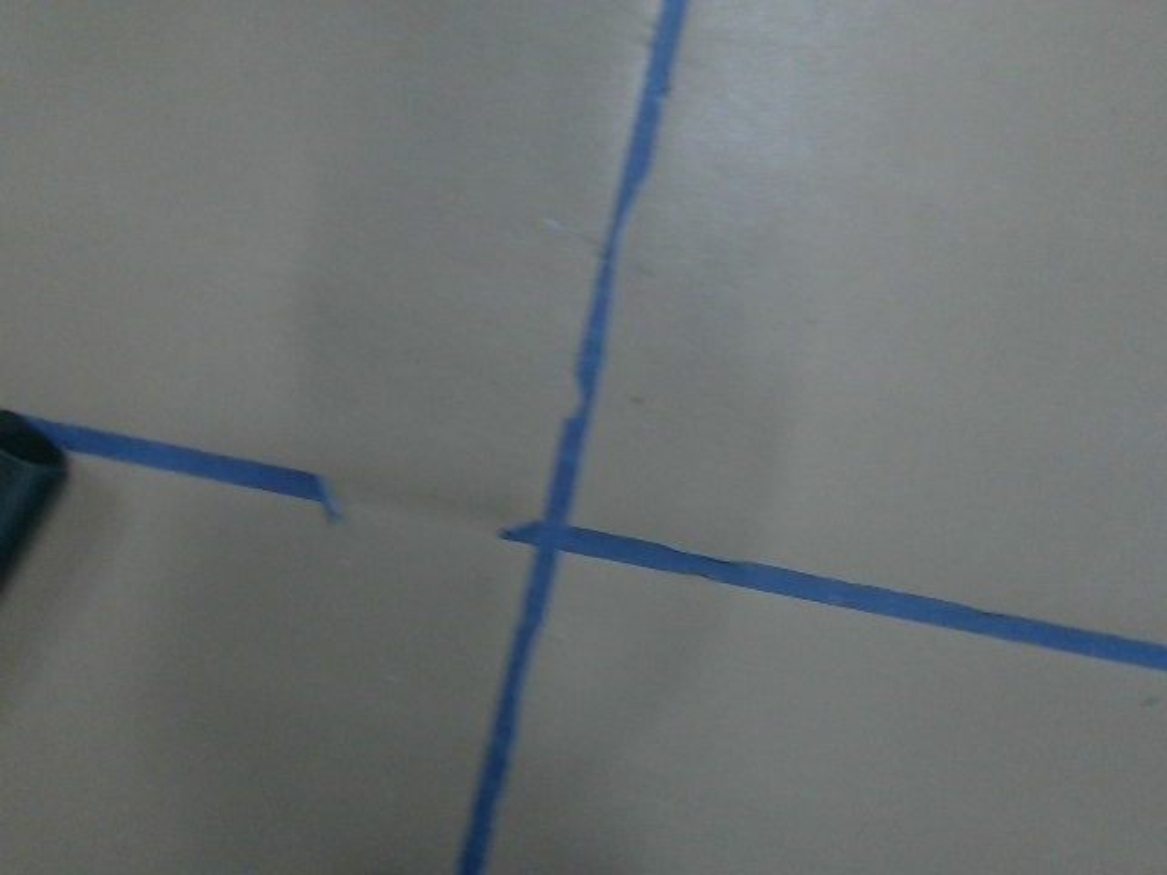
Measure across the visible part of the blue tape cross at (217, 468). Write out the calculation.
Physical size: about 12.1 cm
Endpoints: (23, 418), (332, 499)
Size in the image = sqrt((332 - 23)^2 + (499 - 418)^2) = 319 px
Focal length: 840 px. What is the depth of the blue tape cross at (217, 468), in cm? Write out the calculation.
Distance = focal length * physical size / size in the image = 840 * 12.1 / 319 = 31.9 cm
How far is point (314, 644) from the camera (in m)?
0.32
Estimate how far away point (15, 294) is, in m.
0.32
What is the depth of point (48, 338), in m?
0.32
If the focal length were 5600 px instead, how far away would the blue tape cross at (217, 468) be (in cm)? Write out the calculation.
Distance = focal length * physical size / size in the image = 5600 * 12.1 / 319 = 212.4 cm
